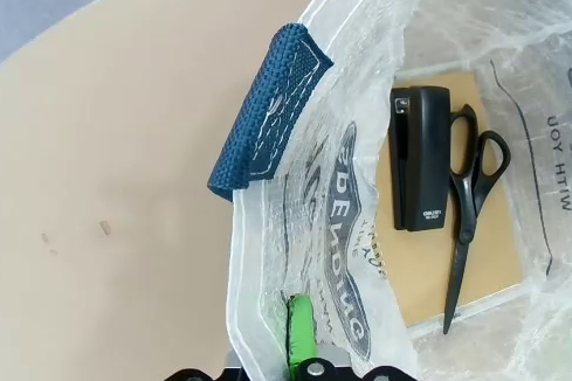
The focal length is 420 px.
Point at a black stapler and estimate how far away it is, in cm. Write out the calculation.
Pixel: (421, 117)
Edge pixels: (419, 87), (419, 229)
Span in the image = 229 - 87 = 142 px
Actual span ≈ 10.8 cm
Distance from the camera = focal length × actual span / span in the image = 420 × 10.8 / 142 = 31.9 cm
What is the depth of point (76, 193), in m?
0.325
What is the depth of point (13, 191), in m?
0.316
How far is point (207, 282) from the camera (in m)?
0.342
